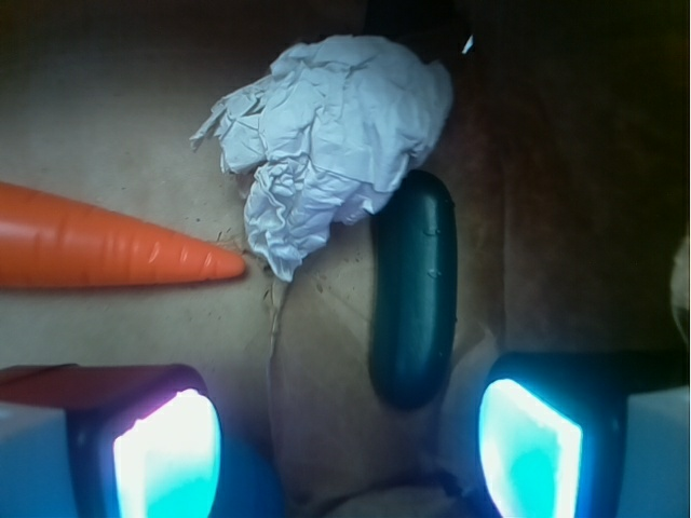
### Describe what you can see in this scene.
An orange carrot, a wad of crumpled white paper and a dark green pickle-like object lie on a brown, papery surface. Two brightly glowing gripper fingers reach in from the bottom corners. The lighting is dim, especially toward the right side.

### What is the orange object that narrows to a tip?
A carrot, possibly a toy one

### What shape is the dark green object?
Long with rounded ends, slightly curved

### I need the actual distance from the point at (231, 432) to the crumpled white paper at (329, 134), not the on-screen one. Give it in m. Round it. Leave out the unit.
0.09

